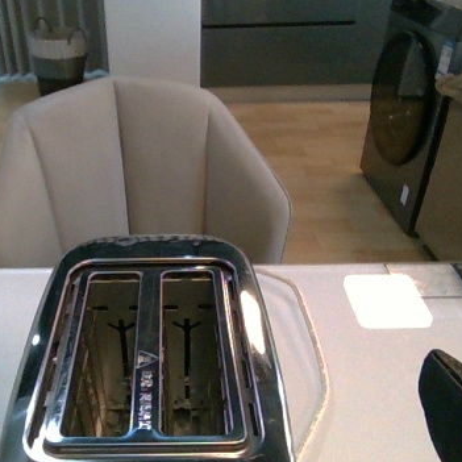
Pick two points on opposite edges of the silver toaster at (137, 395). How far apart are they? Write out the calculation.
Physical size ~ 15.1 cm
Edge pixels: (13, 395), (284, 395)
Size in the image = 284 - 13 = 271 px
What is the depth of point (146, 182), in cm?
90.5
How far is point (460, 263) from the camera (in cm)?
70.7
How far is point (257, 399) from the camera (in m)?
0.285
